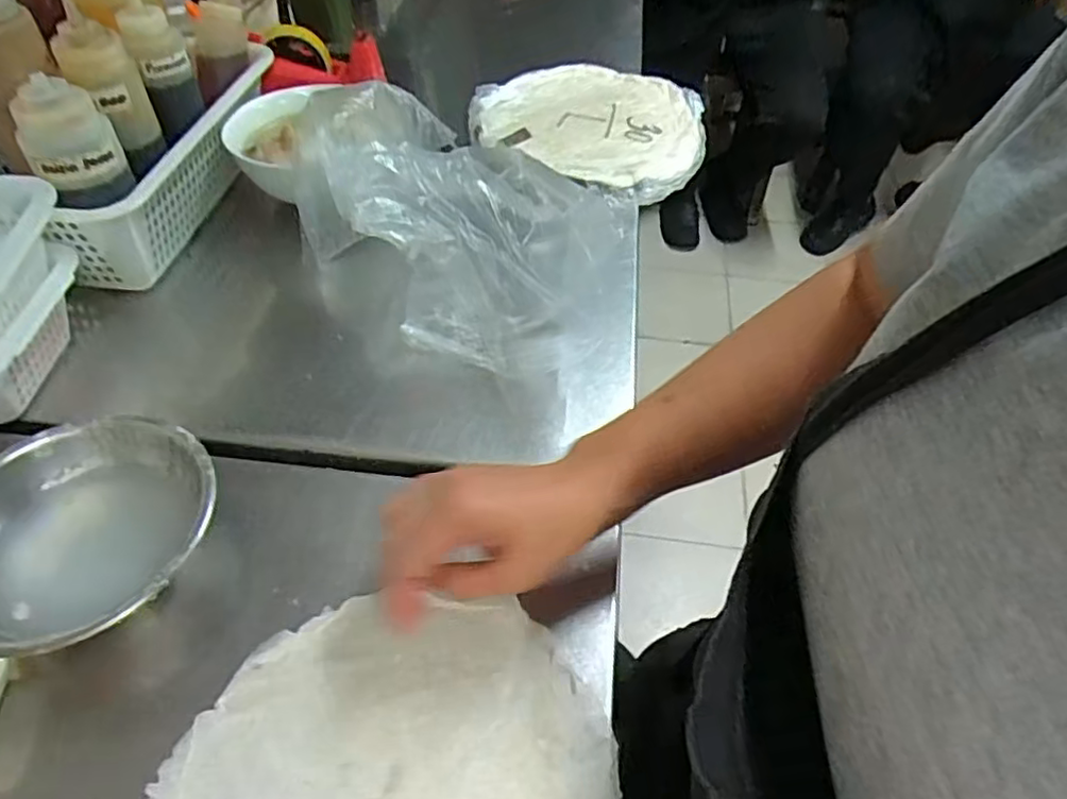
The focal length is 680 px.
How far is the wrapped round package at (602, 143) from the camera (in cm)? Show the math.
Edges: (478, 88), (696, 172)
Actual size ≈ 27.8 cm
Size in the image = √((696 − 478)² + (172 − 88)²) = 234 px
Distance from the camera = focal length × actual size / size in the image = 680 × 27.8 / 234 = 80.8 cm
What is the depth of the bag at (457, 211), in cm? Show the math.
Edges: (296, 132), (595, 289)
Actual size ≈ 28.6 cm
Size in the image = √((595 − 296)² + (289 − 132)²) = 338 px
Distance from the camera = focal length × actual size / size in the image = 680 × 28.6 / 338 = 57.5 cm
